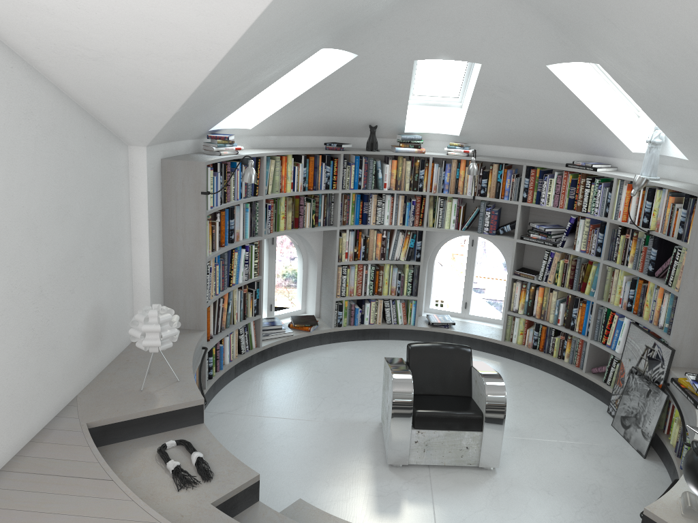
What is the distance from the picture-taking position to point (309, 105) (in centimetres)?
549

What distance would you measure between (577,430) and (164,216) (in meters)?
3.79

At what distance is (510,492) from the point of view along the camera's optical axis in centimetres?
419

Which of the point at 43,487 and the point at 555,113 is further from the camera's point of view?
the point at 555,113

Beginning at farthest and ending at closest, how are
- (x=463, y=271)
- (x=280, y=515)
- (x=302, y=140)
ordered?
1. (x=463, y=271)
2. (x=302, y=140)
3. (x=280, y=515)

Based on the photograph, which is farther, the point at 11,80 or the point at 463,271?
the point at 463,271

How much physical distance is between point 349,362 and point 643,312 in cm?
273

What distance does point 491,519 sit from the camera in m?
3.91

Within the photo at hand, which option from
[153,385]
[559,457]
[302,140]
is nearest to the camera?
[153,385]

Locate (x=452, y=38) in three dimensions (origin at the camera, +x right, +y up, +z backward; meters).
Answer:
(0.84, 1.65, -4.86)

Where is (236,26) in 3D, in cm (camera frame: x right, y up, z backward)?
(-47, 90, -251)

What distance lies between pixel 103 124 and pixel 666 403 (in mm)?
4618

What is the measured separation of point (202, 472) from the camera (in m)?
3.37

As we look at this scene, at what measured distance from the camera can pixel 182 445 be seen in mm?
3611

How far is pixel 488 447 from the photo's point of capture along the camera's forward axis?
4350 mm

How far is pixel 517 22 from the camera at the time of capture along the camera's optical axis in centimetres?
447

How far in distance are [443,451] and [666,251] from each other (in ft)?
8.16

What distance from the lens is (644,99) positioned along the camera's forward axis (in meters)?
4.33

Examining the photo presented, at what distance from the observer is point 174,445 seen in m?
3.60

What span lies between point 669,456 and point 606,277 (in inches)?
64.2

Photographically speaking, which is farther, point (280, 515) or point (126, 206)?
point (126, 206)

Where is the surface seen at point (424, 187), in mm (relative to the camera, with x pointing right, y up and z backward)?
(784, 581, -6292)

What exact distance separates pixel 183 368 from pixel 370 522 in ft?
5.29
